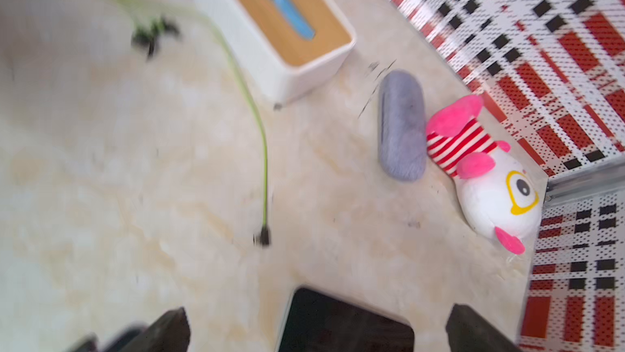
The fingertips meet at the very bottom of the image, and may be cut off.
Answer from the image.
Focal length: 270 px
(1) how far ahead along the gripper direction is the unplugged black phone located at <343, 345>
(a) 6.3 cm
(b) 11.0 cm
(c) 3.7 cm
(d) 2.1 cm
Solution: (b)
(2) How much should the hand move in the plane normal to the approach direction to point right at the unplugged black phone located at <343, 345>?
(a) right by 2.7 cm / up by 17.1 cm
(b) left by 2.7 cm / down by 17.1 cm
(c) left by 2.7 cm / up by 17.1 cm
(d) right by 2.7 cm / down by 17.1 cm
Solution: (d)
